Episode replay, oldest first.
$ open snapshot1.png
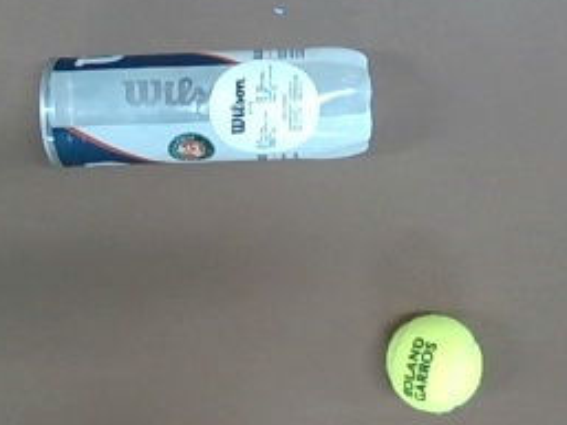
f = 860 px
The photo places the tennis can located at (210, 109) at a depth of 54 centimetres.
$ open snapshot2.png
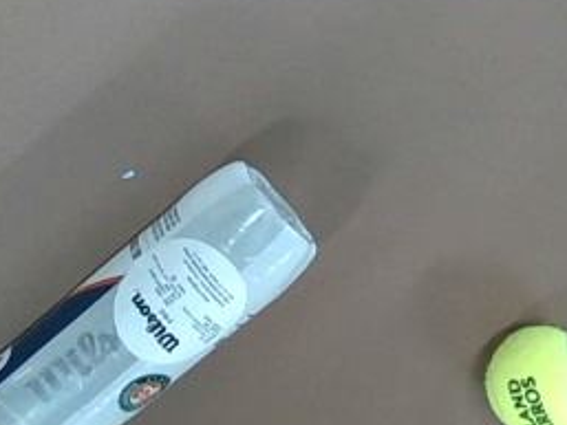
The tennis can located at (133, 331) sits 44 centimetres from the camera.
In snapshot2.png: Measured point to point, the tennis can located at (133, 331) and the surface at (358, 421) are 18 centimetres apart.
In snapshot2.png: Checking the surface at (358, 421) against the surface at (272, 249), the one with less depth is the surface at (272, 249).
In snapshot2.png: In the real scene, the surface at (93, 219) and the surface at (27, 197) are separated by 4 centimetres, point to point.
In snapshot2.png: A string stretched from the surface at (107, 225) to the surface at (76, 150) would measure 5 centimetres.
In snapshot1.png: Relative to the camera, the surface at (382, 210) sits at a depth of 63 centimetres.
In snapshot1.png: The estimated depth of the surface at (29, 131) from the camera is 62 centimetres.
